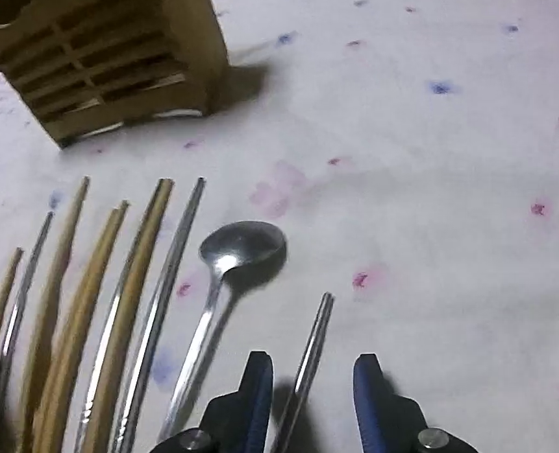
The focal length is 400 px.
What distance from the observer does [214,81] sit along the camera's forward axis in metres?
0.255

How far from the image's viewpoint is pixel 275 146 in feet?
0.682

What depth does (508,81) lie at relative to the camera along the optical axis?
0.197 metres

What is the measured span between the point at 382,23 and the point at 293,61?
0.260ft

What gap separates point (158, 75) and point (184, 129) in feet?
0.131

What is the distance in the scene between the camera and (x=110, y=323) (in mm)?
167

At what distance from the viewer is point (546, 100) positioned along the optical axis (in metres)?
0.181

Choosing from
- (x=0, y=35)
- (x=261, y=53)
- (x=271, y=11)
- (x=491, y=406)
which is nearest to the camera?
(x=491, y=406)

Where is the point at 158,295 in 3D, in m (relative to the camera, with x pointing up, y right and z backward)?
(-0.030, -0.054, -0.170)

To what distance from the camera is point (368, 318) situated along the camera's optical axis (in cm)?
13.8

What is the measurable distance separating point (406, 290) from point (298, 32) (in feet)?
0.765

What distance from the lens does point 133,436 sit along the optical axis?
0.133 m

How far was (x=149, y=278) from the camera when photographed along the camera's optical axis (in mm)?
178

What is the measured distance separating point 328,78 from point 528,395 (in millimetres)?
205

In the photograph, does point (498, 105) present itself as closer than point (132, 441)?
No

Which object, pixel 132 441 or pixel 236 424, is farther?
pixel 132 441

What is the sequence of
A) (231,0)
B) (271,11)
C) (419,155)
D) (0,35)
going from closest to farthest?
(419,155) < (0,35) < (271,11) < (231,0)

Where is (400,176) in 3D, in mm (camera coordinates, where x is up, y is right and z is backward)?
(23, 54, -173)

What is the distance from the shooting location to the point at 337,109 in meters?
0.215

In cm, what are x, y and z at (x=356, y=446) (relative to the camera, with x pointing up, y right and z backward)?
(-7.0, 2.4, -11.2)

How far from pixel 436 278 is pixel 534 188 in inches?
2.62

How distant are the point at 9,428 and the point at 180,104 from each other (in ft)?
0.715

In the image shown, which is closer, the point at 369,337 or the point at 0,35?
the point at 369,337
